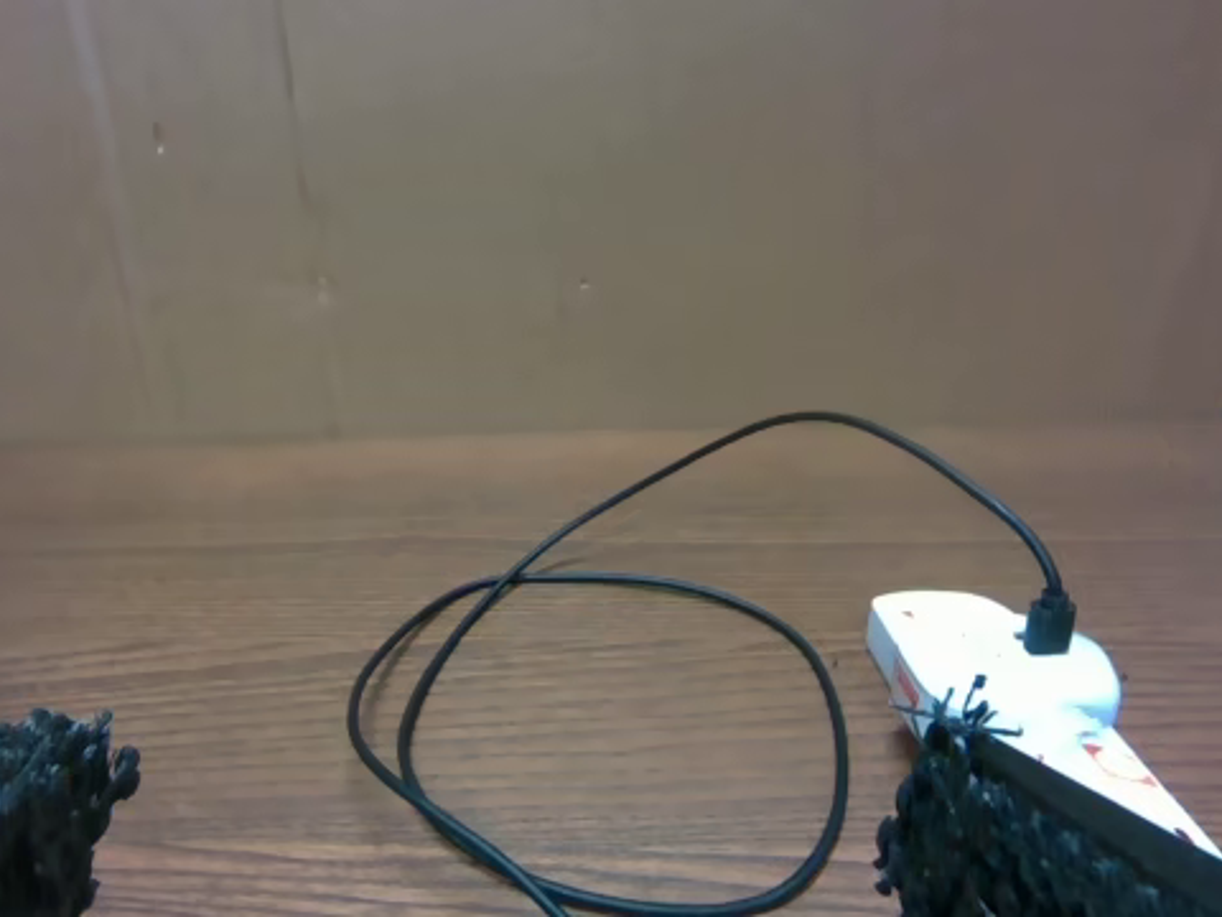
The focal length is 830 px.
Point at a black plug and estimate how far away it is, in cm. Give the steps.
Pixel: (1050, 622)
Edges: (1045, 652), (1054, 589)
Apparent span = sqrt((1054 - 1045)^2 + (652 - 589)^2) = 64 px
Real span ≈ 2.3 cm
Depth = focal length * real span / apparent span = 830 * 2.3 / 64 = 29.8 cm
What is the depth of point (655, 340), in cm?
61.0
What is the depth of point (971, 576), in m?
0.436
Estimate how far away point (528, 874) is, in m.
0.286
